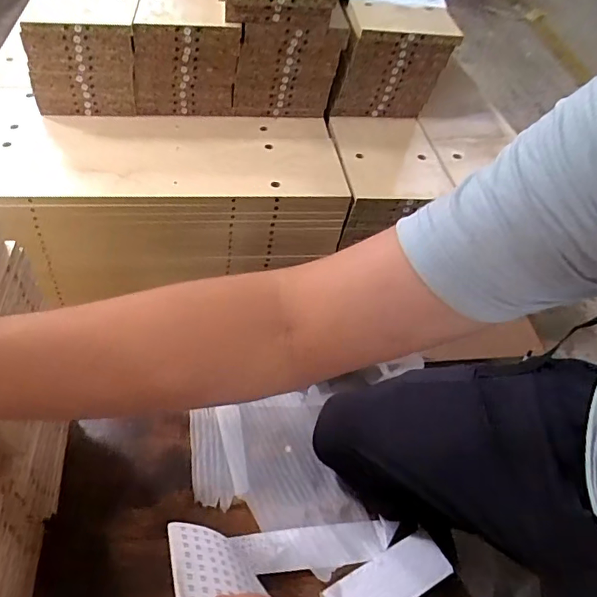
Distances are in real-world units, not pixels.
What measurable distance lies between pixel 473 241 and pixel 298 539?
1.811 ft

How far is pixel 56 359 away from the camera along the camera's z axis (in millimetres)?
229

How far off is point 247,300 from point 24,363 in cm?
12.3

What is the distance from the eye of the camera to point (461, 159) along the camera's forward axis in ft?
2.764

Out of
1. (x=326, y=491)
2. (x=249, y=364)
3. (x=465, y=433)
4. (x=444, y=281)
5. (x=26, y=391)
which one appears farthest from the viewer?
(x=326, y=491)

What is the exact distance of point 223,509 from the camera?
2.234 feet

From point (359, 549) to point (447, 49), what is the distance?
79.8 cm

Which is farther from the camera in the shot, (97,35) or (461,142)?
(461,142)

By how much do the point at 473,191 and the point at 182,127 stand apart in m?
0.678

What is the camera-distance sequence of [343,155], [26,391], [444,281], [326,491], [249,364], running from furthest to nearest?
[343,155] → [326,491] → [249,364] → [444,281] → [26,391]

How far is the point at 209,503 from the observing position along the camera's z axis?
2.260 feet

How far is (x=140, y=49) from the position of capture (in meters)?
0.740

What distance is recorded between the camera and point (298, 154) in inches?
31.50

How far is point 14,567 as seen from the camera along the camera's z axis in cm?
51.9

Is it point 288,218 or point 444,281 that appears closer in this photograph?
point 444,281

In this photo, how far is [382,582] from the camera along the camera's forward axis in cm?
63.7

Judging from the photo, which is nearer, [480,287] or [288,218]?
[480,287]

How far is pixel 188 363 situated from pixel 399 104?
2.580ft

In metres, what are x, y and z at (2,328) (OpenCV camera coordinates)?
(-0.146, 0.015, 0.224)

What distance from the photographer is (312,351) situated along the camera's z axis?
0.963 feet

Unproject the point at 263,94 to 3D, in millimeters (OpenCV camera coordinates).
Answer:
(-63, -363, 845)

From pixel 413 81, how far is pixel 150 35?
0.457 metres

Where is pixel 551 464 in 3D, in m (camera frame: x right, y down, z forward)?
(0.296, 0.195, 0.602)
